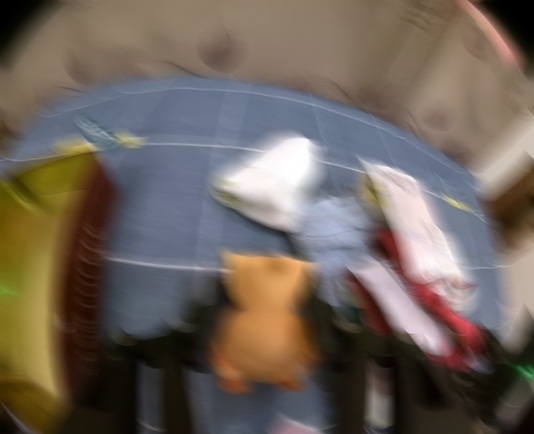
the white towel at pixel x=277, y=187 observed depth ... 0.130 m
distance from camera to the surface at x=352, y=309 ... 0.116 m
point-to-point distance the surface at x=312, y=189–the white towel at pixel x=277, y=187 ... 0.070 m
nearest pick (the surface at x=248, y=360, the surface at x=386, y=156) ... the surface at x=248, y=360
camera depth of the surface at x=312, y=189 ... 0.188 m
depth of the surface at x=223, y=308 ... 0.101 m
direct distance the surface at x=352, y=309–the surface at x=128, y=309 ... 0.151 m
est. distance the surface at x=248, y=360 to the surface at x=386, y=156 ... 0.297 m
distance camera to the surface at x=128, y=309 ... 0.112 m
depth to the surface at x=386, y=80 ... 0.210 m
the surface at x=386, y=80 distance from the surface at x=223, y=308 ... 0.362 m
